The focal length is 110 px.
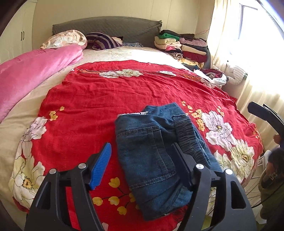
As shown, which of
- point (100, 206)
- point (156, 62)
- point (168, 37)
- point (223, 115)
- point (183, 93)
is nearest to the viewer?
point (100, 206)

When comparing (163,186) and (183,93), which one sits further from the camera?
(183,93)

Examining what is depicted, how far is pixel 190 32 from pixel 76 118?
2852 millimetres

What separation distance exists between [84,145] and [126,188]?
0.11 meters

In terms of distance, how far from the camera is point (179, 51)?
144.6cm

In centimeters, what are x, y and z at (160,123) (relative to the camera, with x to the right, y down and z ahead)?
(3.6, 1.1, 19.8)

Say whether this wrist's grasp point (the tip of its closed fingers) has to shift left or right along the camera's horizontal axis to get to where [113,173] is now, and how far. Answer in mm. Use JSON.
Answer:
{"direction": "left", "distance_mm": 47}

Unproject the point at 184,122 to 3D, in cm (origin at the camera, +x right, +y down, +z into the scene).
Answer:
(7.5, 1.0, 18.1)

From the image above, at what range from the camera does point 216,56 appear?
128.4 centimetres

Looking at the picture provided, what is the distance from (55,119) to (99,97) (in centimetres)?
14.4

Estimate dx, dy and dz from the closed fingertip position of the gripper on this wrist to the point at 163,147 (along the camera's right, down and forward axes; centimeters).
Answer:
(3.6, 1.4, 4.0)

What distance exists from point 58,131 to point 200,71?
1.78 meters

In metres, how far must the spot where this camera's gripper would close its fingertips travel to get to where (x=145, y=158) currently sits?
0.04

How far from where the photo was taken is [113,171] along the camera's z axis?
6.46 inches

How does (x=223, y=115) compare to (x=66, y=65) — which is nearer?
(x=223, y=115)

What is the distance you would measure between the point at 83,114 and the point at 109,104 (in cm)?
7.7

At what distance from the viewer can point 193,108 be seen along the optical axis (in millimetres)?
355

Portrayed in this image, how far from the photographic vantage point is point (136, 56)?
88.3cm

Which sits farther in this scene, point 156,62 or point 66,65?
point 156,62

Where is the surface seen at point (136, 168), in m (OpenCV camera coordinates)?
(-0.008, 0.078, 0.153)

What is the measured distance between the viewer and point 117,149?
0.581 feet

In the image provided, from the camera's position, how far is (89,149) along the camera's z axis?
184 millimetres

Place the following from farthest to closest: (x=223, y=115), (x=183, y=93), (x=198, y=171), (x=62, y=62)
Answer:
(x=62, y=62), (x=183, y=93), (x=223, y=115), (x=198, y=171)

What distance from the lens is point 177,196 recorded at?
0.384 ft

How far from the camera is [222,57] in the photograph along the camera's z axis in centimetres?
124.0

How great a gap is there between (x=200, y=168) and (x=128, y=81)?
391 mm

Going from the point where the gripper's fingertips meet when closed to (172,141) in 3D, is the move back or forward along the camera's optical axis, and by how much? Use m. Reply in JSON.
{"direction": "forward", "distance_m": 0.046}
